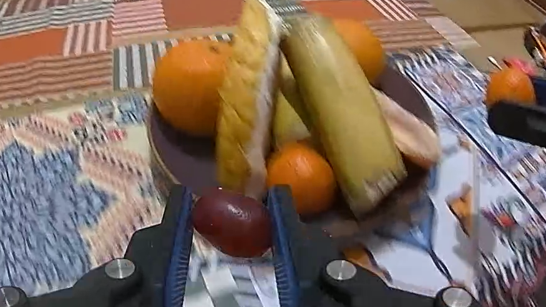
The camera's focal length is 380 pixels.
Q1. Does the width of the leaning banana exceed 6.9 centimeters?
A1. No

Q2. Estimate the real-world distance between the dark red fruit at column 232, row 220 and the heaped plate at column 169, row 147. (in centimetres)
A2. 13.5 centimeters

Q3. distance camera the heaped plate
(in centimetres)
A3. 23.2 centimeters

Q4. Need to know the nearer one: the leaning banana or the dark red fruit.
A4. The dark red fruit

